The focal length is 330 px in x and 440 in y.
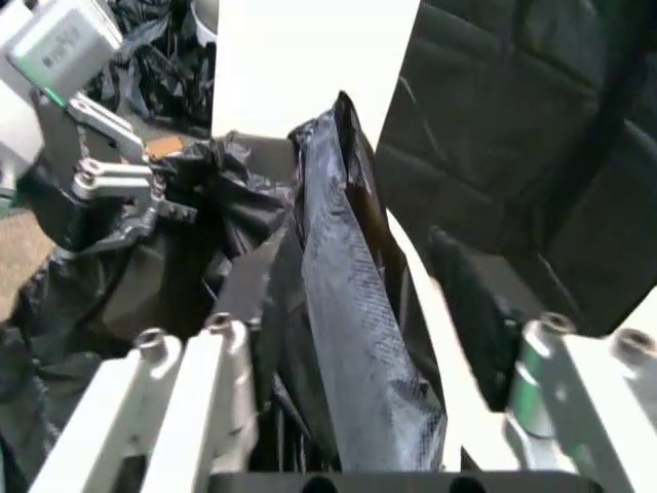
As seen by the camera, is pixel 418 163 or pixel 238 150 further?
pixel 418 163

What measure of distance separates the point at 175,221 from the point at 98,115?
2.52 inches

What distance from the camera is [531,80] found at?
1.074ft

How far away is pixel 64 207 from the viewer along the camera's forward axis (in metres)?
0.165

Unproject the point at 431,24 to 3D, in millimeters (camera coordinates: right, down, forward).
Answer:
(111, -174, 342)

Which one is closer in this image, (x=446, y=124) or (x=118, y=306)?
(x=118, y=306)

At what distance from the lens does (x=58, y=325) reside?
0.593 ft

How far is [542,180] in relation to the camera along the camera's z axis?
353mm

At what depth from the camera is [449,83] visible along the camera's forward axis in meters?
0.365

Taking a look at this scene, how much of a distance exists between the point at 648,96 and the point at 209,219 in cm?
35.6

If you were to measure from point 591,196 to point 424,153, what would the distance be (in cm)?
17.0

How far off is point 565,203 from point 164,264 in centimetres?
36.9

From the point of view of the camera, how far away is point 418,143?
1.331ft

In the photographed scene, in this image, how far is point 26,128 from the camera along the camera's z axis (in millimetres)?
158

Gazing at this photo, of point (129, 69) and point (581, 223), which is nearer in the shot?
point (581, 223)

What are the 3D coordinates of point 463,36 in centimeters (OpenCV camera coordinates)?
(14.3, -16.2, 33.8)

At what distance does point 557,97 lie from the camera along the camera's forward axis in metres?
0.323
